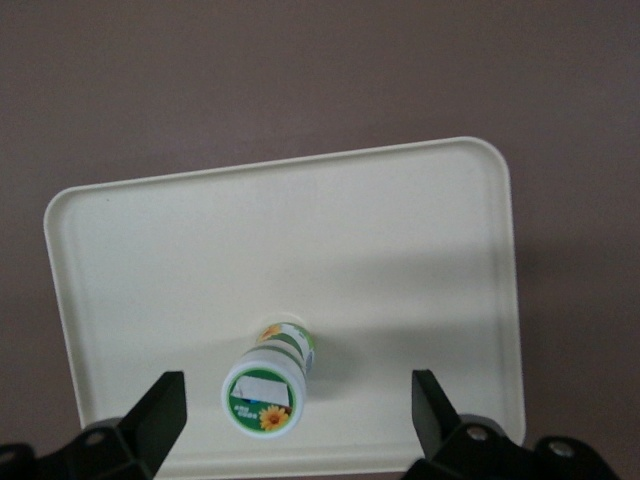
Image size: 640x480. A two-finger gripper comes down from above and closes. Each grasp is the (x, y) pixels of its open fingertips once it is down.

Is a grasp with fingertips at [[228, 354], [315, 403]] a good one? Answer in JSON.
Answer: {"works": true}

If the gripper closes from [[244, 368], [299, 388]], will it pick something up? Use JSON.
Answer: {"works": false, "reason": "too_narrow"}

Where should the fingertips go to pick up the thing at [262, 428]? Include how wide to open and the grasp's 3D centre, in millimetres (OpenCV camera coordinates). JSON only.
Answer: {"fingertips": [[224, 355], [320, 401]], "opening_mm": 76, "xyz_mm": [-38, 99, 276]}

